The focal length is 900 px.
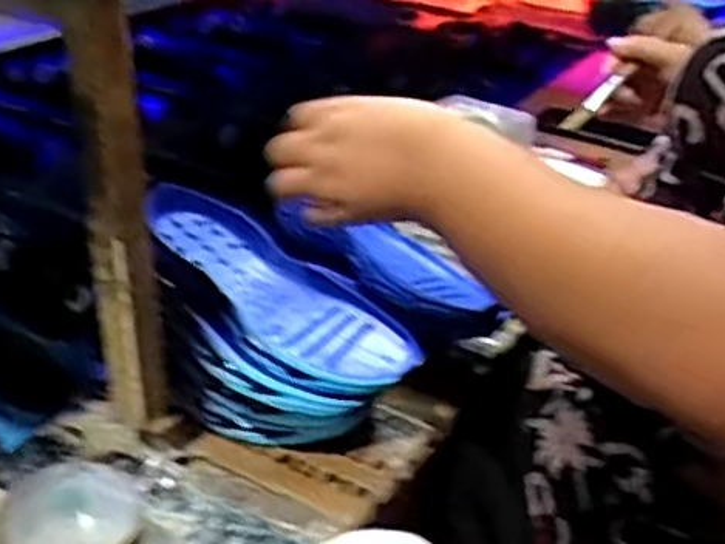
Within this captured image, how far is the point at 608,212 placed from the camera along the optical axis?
40.4 centimetres

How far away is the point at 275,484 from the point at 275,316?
0.353 ft

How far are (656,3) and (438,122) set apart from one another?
0.997 ft

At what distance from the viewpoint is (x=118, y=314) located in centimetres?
50.8

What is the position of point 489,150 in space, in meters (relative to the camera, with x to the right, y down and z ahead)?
(0.061, -0.058, 0.435)

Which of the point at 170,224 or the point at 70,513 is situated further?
the point at 170,224

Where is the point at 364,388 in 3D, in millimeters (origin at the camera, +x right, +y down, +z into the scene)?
(1, 73, 562)

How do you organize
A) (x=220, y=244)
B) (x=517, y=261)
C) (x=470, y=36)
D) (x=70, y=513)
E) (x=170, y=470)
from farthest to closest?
(x=470, y=36), (x=220, y=244), (x=170, y=470), (x=70, y=513), (x=517, y=261)

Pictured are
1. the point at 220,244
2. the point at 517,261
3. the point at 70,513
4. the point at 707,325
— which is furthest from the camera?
the point at 220,244

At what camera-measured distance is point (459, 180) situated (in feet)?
1.442

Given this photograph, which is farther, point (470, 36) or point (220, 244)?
point (470, 36)

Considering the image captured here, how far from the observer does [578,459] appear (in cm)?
57.2

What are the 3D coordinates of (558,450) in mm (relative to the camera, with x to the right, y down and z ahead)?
(127, 116, 588)

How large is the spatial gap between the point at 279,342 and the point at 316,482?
9.3cm

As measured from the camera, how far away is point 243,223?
61.8 cm

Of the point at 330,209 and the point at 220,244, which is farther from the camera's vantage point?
the point at 220,244

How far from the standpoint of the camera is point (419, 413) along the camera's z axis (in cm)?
61.9

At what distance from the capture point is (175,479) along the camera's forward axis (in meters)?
0.552

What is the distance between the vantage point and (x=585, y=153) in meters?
0.771

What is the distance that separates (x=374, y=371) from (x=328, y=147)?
15.2 cm

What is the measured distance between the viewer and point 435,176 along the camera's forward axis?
0.449m

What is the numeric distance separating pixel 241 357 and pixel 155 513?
10.6 centimetres

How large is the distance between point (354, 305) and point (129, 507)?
0.639 feet
